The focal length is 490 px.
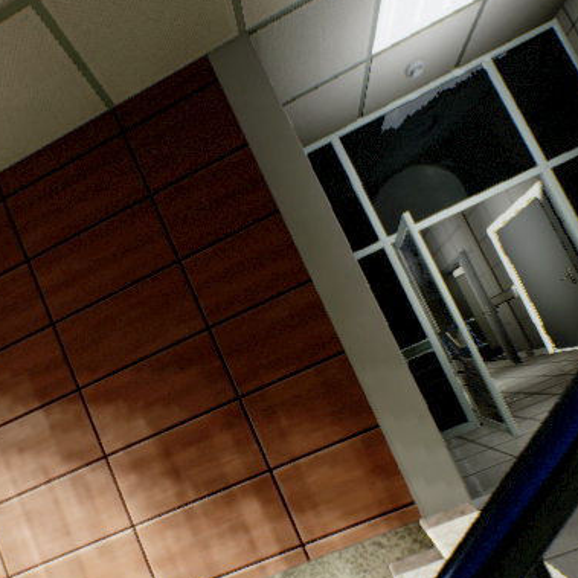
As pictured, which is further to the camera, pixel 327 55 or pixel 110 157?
pixel 327 55

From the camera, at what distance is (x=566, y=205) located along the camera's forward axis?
5.22m

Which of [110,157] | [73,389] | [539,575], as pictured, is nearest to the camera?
[539,575]

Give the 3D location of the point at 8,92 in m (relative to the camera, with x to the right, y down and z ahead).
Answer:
(-1.68, -1.15, 2.93)

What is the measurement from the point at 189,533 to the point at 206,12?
3.24 meters

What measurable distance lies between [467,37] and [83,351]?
440 cm

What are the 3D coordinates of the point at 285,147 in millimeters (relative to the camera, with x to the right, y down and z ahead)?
(-46, -880, 3356)

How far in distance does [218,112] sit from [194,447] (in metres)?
2.24

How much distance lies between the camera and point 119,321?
3219mm

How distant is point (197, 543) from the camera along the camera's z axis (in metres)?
2.90

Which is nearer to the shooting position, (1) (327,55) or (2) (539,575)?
(2) (539,575)

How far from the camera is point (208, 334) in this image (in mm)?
3168

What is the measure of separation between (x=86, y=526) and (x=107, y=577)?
0.36 metres

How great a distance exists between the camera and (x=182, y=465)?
3003 mm

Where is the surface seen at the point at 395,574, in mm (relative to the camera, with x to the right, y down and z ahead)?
(601, 1615, 2638)

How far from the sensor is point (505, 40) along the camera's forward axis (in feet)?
18.0

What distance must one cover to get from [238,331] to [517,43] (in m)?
4.33

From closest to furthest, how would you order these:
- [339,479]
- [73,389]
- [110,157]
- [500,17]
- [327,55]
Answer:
[339,479], [73,389], [110,157], [327,55], [500,17]

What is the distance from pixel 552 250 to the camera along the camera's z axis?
7.08 metres

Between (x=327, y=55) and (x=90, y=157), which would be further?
(x=327, y=55)

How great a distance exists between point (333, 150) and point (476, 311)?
24.0 feet

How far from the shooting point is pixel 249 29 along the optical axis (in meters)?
3.55

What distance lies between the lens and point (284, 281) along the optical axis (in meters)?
3.21
